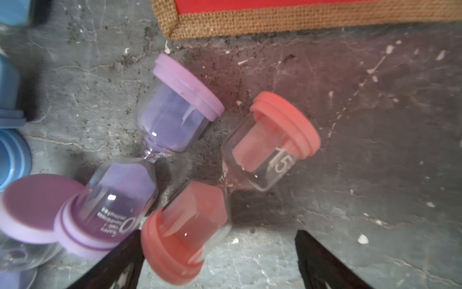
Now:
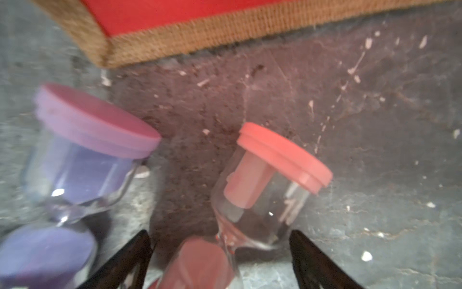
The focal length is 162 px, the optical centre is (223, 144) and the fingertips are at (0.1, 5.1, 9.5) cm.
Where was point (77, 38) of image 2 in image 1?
[158, 11]
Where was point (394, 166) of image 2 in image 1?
[399, 161]
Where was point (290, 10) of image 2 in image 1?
[324, 11]
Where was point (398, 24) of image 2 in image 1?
[418, 36]
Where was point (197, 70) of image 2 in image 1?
[239, 51]
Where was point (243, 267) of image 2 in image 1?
[251, 224]
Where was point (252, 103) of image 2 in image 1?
[280, 85]
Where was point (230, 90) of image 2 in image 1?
[264, 71]
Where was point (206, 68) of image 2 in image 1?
[247, 50]
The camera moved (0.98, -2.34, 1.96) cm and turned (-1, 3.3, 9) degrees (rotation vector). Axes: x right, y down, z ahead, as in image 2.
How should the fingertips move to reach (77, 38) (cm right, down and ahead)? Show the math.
Same point in image 1: (158, 11)
Lens distortion: small
Without the rotation = (158, 11) rotated by (1, -3.3, -9) degrees = (125, 15)
Disparity in x = 125 - 77 = 48 px
Pixels from centre = 125 - 223 = -98 px
Depth = (focal length * move right - pixels from centre * move ahead) / disparity = (162 * 0.98 - (-98) * 1.96) / 48 = (158.76 - (-192.08)) / 48 = 350.84 / 48 = 7.3 cm
Right of the camera ≈ -6.6 cm
Down from the camera ≈ -4.5 cm
Offset = (right, down, depth) - fingertips = (-6.6, -4.5, 7.3) - (0.1, 5.1, 9.5) = (-6.7, -9.6, -2.2) cm
Between the fingers? no
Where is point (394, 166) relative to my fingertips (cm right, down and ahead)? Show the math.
Same point in image 1: (399, 161)
Lens distortion: small
Without the rotation = (399, 161) rotated by (1, -3.3, -9) degrees = (380, 132)
Disparity in y = 132 - 166 = -34 px
Pixels from centre = 132 - 144 = -12 px
Depth = (focal length * move down - pixels from centre * move ahead) / disparity = (162 * (-2.34) - (-12) * 1.96) / (-34) = (-379.08 - (-23.52)) / (-34) = -355.56 / (-34) = 10.5 cm
Right of the camera = (x - centre x) * depth / focal length = (394 - 223) * 10.5 / 162 = 11.1 cm
Down from the camera = (y - centre y) * depth / focal length = (166 - 144) * 10.5 / 162 = 1.4 cm
Offset = (right, down, depth) - fingertips = (11.1, 1.4, 10.5) - (0.1, 5.1, 9.5) = (11.0, -3.7, 1.0) cm
Between the fingers? no
